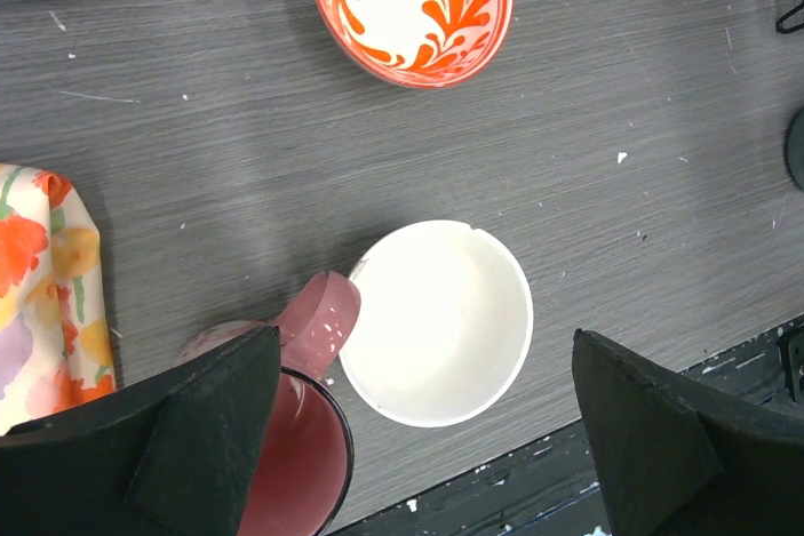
In the wrist camera image, does the pink cup need to be moved right or left to be at the orange floral cloth near (31, 362)?
Options: left | right
left
The orange floral cloth near (31, 362) is the destination. Which way should the white bowl near (435, 351) be pushed: left or right?
Options: left | right
left
In the wrist camera image, which vertical direction is the pink cup from the orange floral cloth near (31, 362)? Reply with down or up.
Options: down | up
down
Advancing 4 cm: do the gripper fingertips pass the white bowl near (435, 351)?
Options: Yes | No
No
